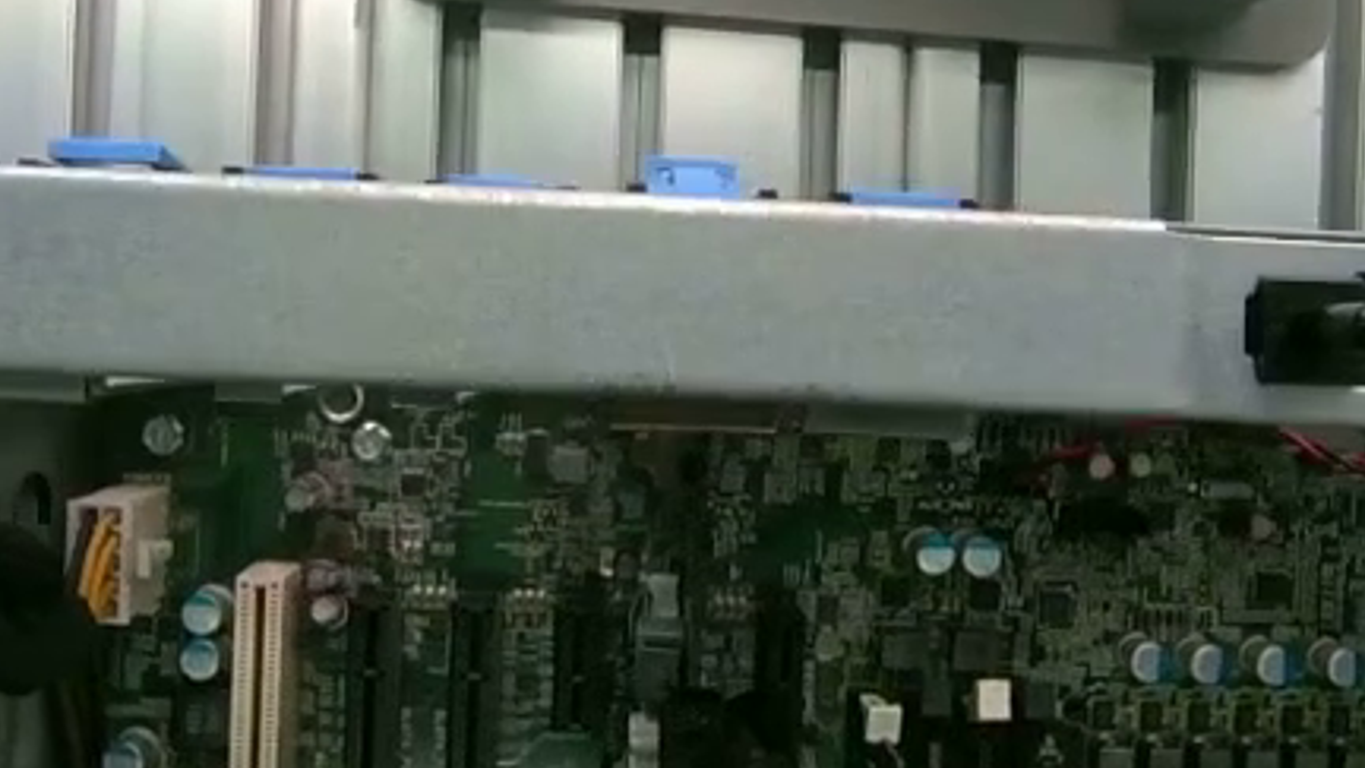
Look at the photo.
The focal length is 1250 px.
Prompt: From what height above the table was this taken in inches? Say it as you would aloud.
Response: eleven inches

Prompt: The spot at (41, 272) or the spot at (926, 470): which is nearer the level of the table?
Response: the spot at (926, 470)

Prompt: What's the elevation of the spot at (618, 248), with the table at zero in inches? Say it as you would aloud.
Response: seven inches

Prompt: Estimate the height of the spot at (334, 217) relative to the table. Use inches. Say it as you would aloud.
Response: seven inches

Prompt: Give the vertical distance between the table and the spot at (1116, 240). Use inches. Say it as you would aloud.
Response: seven inches

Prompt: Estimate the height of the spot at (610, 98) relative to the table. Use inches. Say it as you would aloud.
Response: zero inches

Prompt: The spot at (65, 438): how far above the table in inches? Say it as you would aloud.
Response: one inch

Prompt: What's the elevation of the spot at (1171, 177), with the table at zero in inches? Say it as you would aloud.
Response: zero inches

